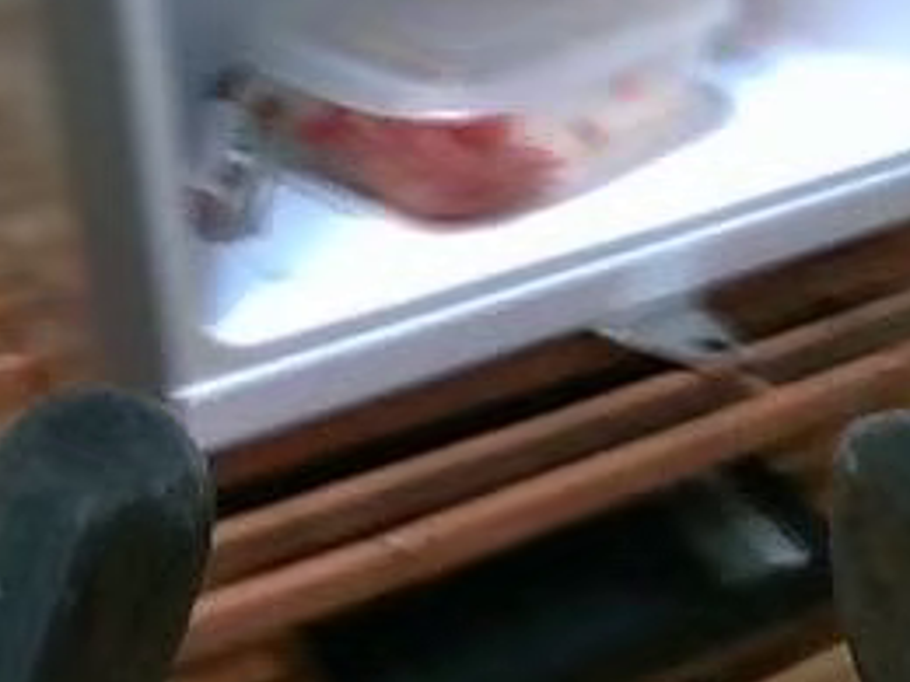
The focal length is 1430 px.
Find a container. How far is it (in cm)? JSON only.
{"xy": [474, 82], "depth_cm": 51.2}
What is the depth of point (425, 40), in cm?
54.0
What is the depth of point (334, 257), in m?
0.514
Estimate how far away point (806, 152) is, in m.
0.587
